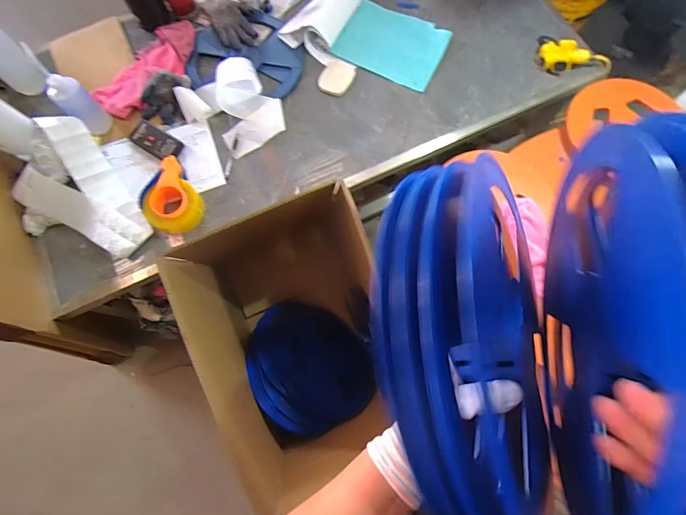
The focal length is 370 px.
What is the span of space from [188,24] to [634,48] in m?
1.740

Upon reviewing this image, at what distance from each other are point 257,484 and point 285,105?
2.964 ft

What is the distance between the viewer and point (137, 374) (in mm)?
1279

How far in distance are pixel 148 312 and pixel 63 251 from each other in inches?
10.64

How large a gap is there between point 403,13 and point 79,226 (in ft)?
3.425

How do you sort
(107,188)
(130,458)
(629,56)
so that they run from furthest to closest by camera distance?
1. (629,56)
2. (130,458)
3. (107,188)

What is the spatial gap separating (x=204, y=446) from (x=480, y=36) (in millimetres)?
1838

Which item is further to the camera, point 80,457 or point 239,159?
point 80,457

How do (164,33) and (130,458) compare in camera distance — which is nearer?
(164,33)

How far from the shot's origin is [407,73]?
1014mm

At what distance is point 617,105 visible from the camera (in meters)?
0.882

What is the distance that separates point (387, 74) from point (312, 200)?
0.478 metres

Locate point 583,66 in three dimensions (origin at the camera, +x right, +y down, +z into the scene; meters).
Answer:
(0.636, -0.506, 0.986)

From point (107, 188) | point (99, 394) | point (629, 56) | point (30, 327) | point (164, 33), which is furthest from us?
point (629, 56)

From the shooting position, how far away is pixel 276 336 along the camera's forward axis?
3.453 feet

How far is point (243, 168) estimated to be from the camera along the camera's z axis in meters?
0.965

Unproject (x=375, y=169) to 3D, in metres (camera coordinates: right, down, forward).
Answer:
(0.082, -0.220, 0.935)

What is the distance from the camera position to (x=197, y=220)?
3.051 feet

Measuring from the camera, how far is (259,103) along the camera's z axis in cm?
101.7

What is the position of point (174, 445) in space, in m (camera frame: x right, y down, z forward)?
(-0.686, 0.764, 1.512)

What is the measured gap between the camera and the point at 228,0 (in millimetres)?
1126

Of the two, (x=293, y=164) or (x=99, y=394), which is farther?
(x=99, y=394)

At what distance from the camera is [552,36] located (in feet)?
3.430
